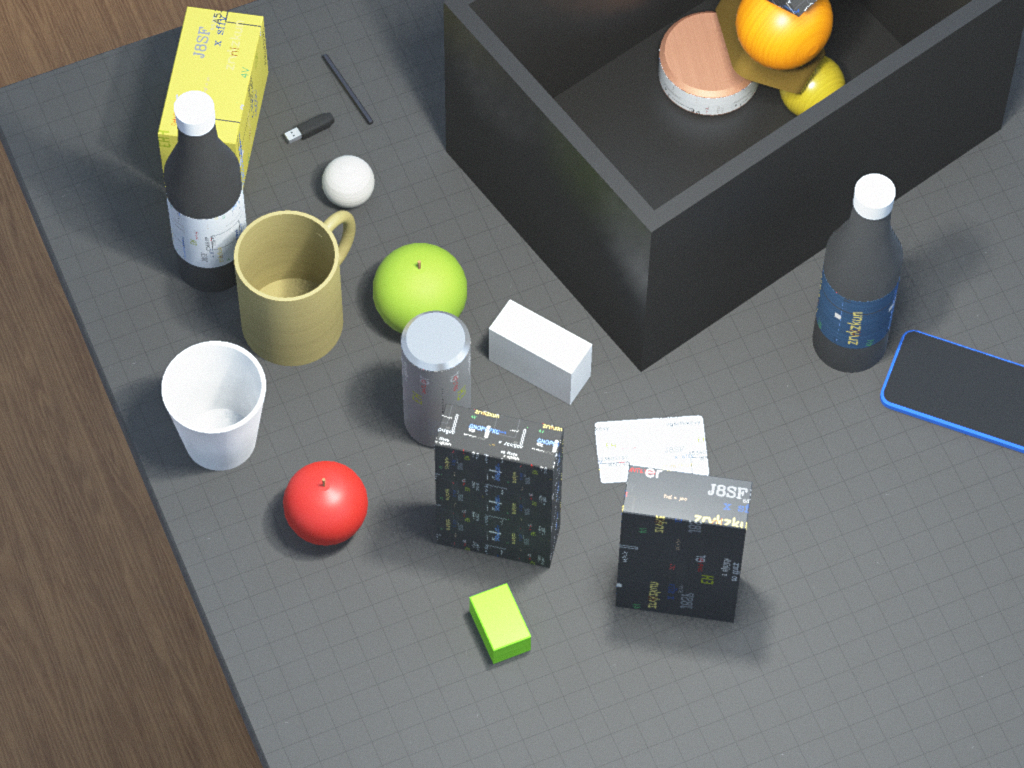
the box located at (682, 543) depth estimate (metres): 2.88
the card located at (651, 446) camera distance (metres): 3.06
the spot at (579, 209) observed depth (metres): 3.00
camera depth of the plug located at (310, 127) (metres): 3.18
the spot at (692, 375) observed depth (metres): 3.09
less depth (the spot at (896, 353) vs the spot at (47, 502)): spot at (896, 353)
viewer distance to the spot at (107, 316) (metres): 3.11
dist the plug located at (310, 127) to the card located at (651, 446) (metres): 0.40
